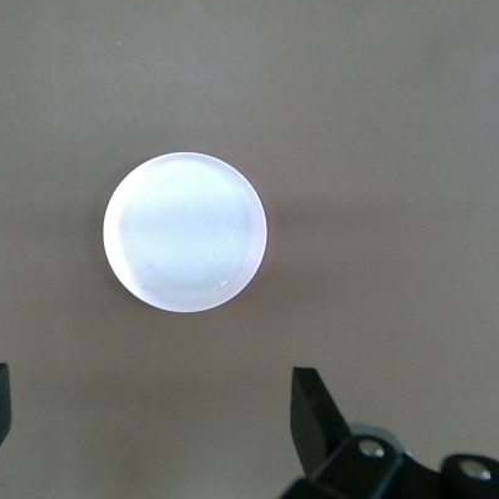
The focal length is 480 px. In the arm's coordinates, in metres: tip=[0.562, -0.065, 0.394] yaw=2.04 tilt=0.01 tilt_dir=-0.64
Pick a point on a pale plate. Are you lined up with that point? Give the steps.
Pale plate: at (183, 229)
Where the gripper would land: (175, 215)
Offset right in the picture: about 0.010 m
Offset up in the picture: about -0.016 m
Picture right, in the arm's axes = (cos(yaw), sin(yaw)) = (cos(2.04), sin(2.04)) = (-0.452, 0.892)
Picture up, in the arm's axes = (-sin(yaw), cos(yaw)) = (-0.892, -0.452)
Move = offset right * picture right + offset up * picture up = 0.010 * (-0.452, 0.892) + (-0.016) * (-0.892, -0.452) = (0.010, 0.016) m
Target = tip + move = (0.562, -0.065) + (0.010, 0.016) = (0.572, -0.049) m
Length of the move = sqrt(0.010^2 + 0.016^2) = 0.019 m
Lined up (within 0.02 m)? 0.019 < 0.02, so yes
